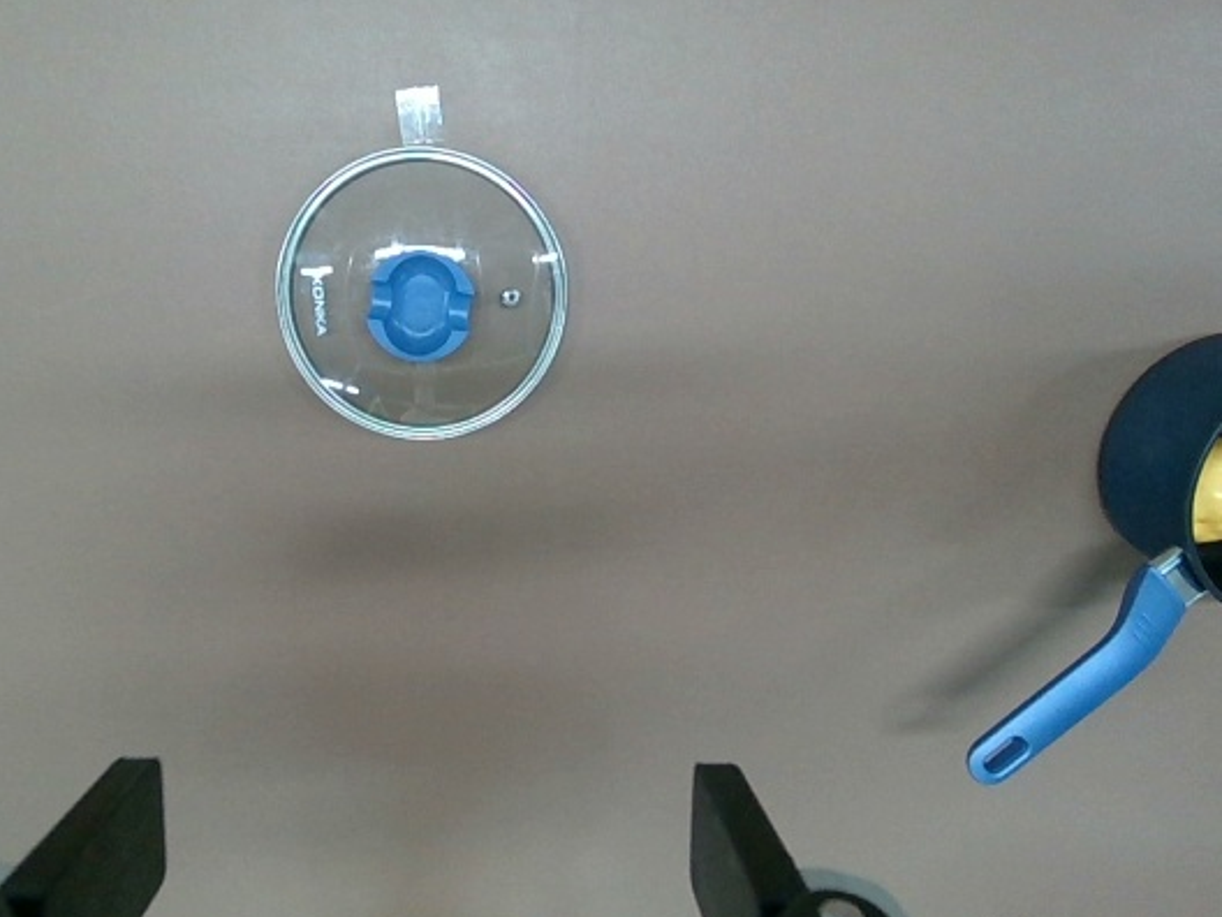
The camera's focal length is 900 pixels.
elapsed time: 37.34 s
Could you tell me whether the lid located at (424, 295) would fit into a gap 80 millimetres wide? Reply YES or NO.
NO
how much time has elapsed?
37.34 s
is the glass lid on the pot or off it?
it's off the pot, lying on the table by itself.
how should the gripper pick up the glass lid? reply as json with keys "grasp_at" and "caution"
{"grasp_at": "the blue knob in the middle", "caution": "grip gently and keep it level, since the glass could break if dropped"}
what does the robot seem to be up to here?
it looks like a kitchen task, probably picking up the lid to put it on the pot.
